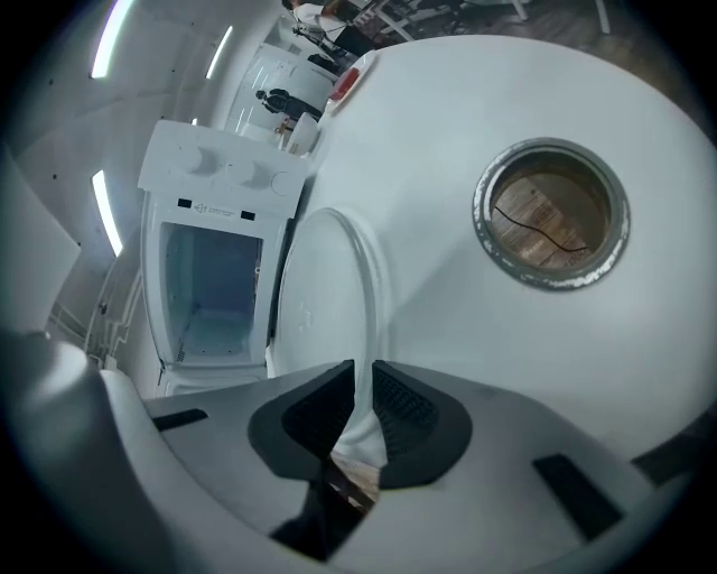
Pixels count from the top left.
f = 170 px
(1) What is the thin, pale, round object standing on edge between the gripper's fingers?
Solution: It looks like a white plate.
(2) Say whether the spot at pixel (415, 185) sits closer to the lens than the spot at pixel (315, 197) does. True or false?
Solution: true
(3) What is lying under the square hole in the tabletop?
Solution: The hole is round, not square.
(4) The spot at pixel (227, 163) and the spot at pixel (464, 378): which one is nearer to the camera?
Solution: the spot at pixel (464, 378)
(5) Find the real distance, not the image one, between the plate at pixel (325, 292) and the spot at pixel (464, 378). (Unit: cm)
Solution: approximately 13.8 cm
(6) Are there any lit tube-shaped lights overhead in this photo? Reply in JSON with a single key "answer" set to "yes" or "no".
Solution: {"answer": "yes"}
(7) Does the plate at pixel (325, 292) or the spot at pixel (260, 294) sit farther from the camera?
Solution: the spot at pixel (260, 294)
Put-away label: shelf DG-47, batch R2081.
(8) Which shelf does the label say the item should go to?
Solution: The label says it should go to shelf DG-47.
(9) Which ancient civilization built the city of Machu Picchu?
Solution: The Inca
